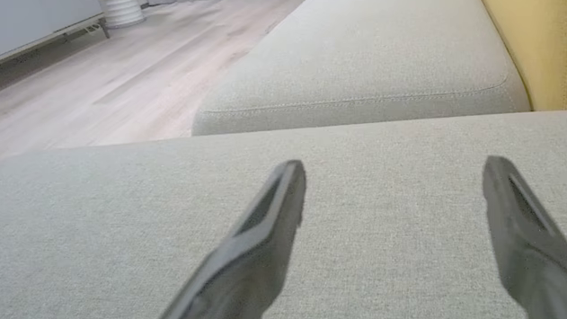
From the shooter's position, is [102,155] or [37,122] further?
[37,122]

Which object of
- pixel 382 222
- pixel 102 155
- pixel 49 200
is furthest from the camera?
pixel 102 155

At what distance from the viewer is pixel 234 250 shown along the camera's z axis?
8.5 cm

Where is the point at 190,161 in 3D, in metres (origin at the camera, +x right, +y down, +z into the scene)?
(-0.097, 0.001, 0.515)

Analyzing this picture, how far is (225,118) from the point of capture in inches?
29.58

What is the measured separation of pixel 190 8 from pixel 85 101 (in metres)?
2.008

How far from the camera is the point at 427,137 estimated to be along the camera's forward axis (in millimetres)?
436

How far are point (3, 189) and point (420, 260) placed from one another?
498 millimetres

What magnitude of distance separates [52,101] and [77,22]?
41.06 inches

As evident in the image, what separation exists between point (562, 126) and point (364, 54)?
1.334ft

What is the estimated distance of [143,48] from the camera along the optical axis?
9.167 feet

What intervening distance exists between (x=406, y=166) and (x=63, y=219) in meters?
0.321

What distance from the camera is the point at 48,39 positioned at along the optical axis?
2.843m

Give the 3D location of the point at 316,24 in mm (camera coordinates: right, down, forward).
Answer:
(73, -302, 988)

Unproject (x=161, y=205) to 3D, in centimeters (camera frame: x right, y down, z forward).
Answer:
(-10.7, 4.1, 43.9)

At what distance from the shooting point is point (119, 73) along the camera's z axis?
7.896 feet

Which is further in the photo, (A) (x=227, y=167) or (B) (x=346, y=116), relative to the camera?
(B) (x=346, y=116)

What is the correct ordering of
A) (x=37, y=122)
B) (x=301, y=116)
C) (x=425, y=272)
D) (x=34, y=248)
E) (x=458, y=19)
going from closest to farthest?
1. (x=425, y=272)
2. (x=34, y=248)
3. (x=301, y=116)
4. (x=458, y=19)
5. (x=37, y=122)

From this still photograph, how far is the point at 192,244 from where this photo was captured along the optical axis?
0.372 m

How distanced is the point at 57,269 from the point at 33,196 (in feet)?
0.550

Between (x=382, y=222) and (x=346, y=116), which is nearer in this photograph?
(x=382, y=222)

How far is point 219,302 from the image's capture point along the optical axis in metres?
0.075

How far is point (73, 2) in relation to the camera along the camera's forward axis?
3.014 meters
